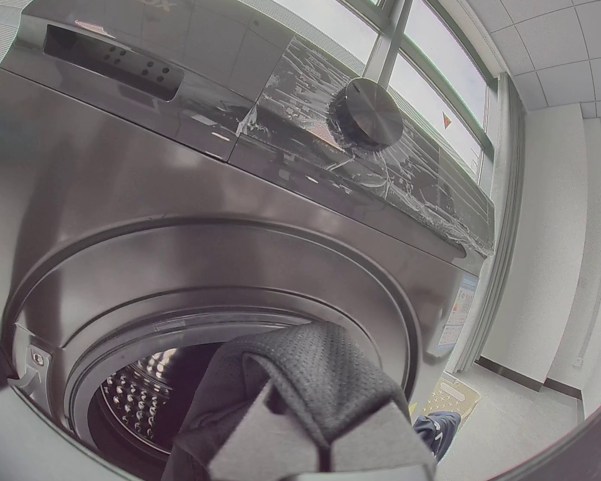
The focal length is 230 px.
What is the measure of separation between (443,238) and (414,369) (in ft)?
0.578

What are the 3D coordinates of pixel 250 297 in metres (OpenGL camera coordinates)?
(-0.037, -0.042, -0.164)

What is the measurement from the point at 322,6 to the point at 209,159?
1.418 meters

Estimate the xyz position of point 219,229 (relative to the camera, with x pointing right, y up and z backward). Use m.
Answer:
(-0.053, 0.006, -0.143)

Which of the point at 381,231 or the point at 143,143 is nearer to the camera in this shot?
the point at 143,143

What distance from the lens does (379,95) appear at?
149mm

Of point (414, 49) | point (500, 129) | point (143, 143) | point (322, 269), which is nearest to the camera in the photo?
point (143, 143)

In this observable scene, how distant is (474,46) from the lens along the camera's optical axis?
50.27 inches

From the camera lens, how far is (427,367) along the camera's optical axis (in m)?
0.266

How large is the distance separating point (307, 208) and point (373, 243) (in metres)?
0.068

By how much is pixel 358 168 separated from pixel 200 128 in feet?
0.369

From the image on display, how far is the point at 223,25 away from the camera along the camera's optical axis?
10.7 cm

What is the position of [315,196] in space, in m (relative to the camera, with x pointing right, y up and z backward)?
(0.010, 0.031, -0.155)

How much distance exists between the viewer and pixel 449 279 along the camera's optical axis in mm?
244

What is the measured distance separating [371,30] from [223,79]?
1534 millimetres

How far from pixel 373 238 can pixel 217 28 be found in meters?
0.197

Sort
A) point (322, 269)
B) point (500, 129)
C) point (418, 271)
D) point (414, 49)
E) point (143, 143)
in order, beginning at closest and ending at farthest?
point (143, 143), point (322, 269), point (418, 271), point (414, 49), point (500, 129)

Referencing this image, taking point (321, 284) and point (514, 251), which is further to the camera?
point (514, 251)

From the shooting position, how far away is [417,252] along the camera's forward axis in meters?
0.208

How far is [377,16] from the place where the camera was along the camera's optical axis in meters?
0.888

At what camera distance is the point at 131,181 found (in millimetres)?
113

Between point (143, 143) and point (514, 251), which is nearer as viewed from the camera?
point (143, 143)

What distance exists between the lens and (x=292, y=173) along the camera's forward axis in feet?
0.477
